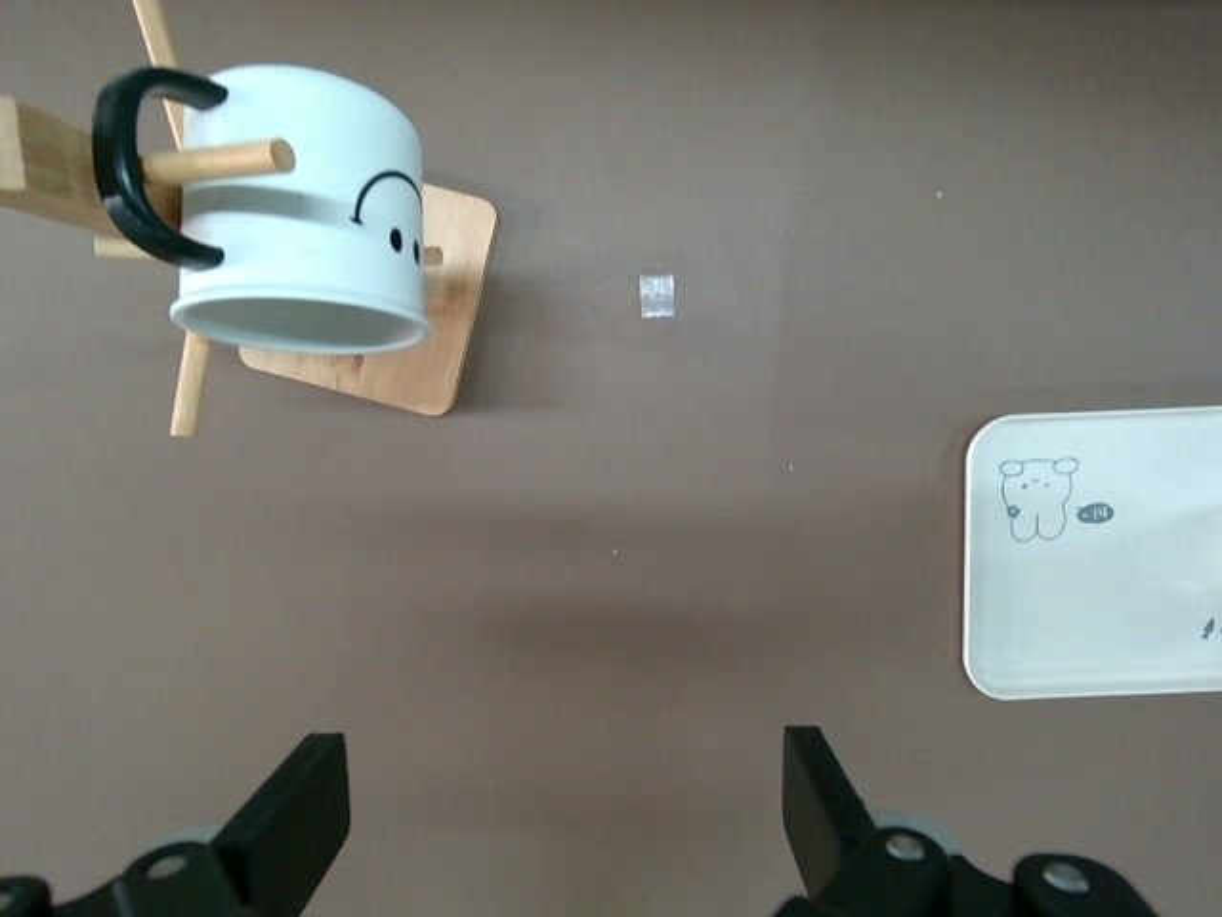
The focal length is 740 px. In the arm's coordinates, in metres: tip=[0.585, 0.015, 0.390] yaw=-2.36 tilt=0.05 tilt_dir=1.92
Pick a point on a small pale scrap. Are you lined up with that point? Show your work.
Small pale scrap: at (655, 285)
Where the gripper would land: (614, 479)
Offset right in the image: about 0.032 m
Offset up in the image: about 0.142 m
Image right, in the arm's axes = (cos(yaw), sin(yaw)) = (cos(-2.36), sin(-2.36)) = (-0.710, -0.704)
Image up, in the arm's axes = (-sin(yaw), cos(yaw)) = (0.704, -0.710)
Move = offset right * image right + offset up * image up = 0.032 * (-0.710, -0.704) + 0.142 * (0.704, -0.710) = (0.077, -0.123) m
New position = tip + move = (0.585, 0.015) + (0.077, -0.123) = (0.662, -0.108) m
Distance to move = sqrt(0.077^2 + (-0.123)^2) = 0.145 m
Lined up (within 0.02 m)? 0.145 >= 0.02, so no
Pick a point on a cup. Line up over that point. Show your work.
Cup: at (302, 258)
Where the gripper would land: (614, 479)
Offset right in the image: about -0.099 m
Offset up in the image: about 0.122 m
Image right, in the arm's axes = (cos(yaw), sin(yaw)) = (cos(-2.36), sin(-2.36)) = (-0.710, -0.704)
Image up, in the arm's axes = (-sin(yaw), cos(yaw)) = (0.704, -0.710)
Move = offset right * image right + offset up * image up = -0.099 * (-0.710, -0.704) + 0.122 * (0.704, -0.710) = (0.156, -0.017) m
New position = tip + move = (0.585, 0.015) + (0.156, -0.017) = (0.741, -0.002) m
Distance to move = sqrt(0.156^2 + (-0.017)^2) = 0.157 m
Already lined up (within 0.02 m)? 0.157 >= 0.02, so no
